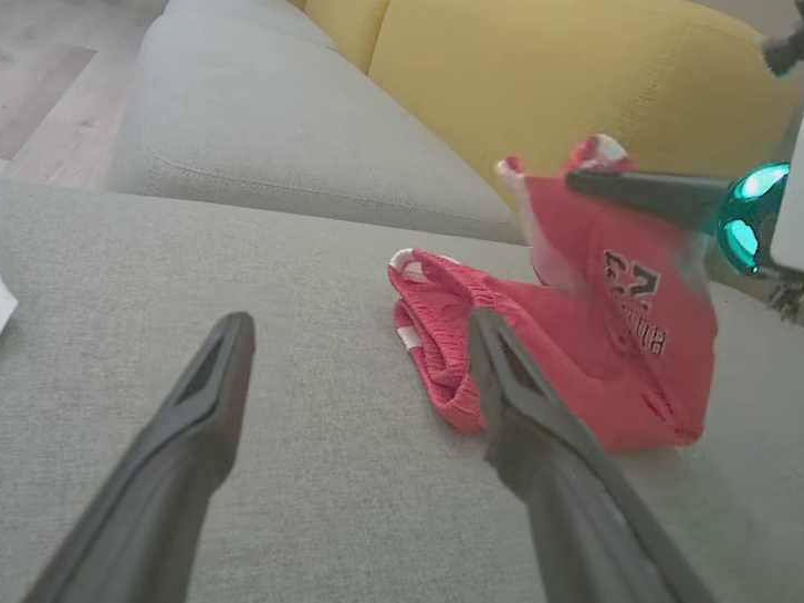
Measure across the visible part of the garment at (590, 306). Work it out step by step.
Physical size ≈ 17.9 cm
Edge pixels: (392, 283), (716, 322)
Apparent size = √((716 - 392)² + (322 - 283)²) = 326 px
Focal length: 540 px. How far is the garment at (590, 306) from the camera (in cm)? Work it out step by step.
Distance = focal length · physical size / apparent size = 540 · 17.9 / 326 = 29.7 cm
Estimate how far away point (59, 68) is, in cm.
179.8
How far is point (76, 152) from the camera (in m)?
1.304
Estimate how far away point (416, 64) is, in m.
1.307
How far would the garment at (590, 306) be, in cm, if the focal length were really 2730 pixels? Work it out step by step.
Distance = focal length · physical size / apparent size = 2730 · 17.9 / 326 = 149.9 cm
